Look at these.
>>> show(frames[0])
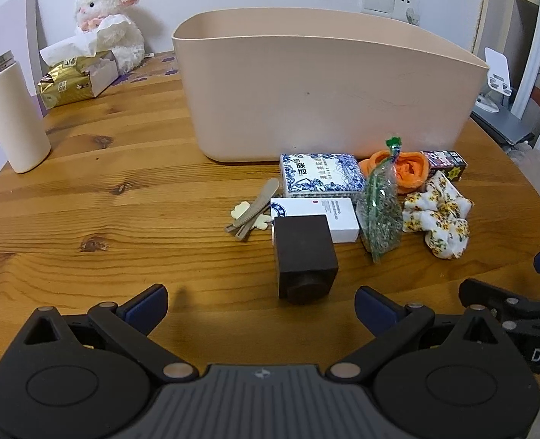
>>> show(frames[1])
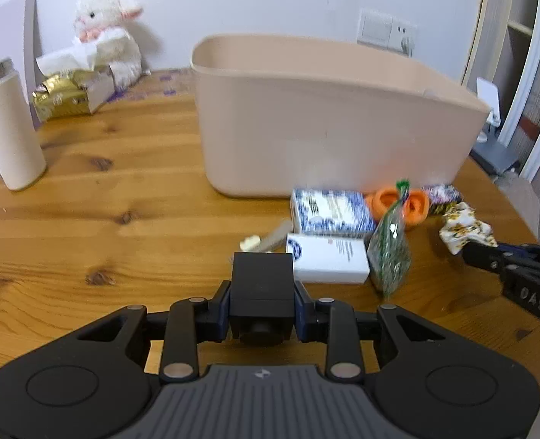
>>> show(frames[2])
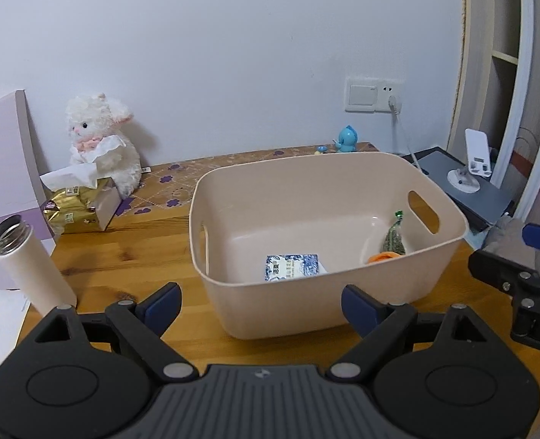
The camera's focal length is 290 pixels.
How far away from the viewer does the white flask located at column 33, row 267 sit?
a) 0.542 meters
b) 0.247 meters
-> b
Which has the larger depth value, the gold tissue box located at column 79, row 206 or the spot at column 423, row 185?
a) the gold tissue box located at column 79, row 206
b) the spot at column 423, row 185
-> a
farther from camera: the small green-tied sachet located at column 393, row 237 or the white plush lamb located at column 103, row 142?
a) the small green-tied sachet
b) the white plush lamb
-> b
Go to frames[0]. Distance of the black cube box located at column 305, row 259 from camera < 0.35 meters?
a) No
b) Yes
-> b
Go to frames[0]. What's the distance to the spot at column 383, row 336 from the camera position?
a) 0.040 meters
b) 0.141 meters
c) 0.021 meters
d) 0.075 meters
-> d
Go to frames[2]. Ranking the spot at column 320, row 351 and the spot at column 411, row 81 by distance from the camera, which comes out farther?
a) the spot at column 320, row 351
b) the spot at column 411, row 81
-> b
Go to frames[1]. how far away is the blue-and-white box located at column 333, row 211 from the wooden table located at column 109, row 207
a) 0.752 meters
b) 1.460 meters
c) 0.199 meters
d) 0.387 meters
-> c
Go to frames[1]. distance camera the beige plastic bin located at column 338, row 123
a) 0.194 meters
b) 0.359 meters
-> a
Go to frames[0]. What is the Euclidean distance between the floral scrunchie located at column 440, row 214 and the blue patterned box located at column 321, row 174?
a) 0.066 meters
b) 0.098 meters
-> b
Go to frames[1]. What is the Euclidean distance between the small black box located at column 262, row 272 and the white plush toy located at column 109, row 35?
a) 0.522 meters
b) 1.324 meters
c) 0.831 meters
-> a
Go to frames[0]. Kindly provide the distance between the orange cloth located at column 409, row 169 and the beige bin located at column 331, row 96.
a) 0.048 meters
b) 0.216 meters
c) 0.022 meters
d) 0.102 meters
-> d
